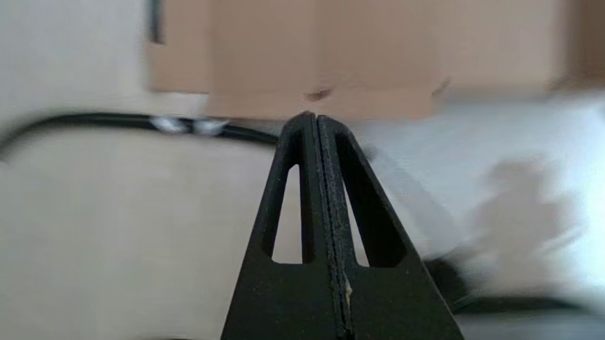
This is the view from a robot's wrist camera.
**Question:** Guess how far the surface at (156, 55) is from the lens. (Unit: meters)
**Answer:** 0.612 meters from the camera.

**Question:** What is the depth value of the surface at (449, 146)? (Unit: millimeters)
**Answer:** 711 millimeters.

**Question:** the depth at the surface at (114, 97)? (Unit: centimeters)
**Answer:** The surface at (114, 97) sits about 60.7 centimeters away.

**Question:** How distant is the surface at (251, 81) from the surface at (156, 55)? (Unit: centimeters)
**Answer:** About 13.8 centimeters, straight-line.

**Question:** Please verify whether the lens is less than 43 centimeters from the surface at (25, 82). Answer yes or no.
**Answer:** No.

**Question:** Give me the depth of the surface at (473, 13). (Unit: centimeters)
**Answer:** Around 69.9 centimeters.

